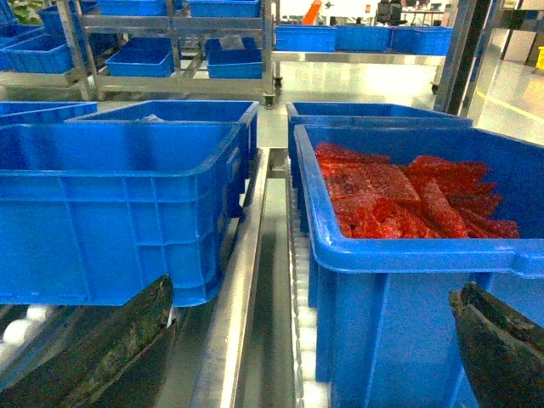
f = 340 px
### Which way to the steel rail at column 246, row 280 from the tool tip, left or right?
The answer is left.

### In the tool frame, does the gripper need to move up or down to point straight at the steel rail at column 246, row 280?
Go down.

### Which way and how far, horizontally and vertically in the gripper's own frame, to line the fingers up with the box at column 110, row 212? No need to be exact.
Move the gripper 18 cm to the left and 10 cm down.

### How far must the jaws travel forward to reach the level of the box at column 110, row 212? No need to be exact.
Still 22 cm.

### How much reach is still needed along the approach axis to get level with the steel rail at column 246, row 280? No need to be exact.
Estimated 24 cm.

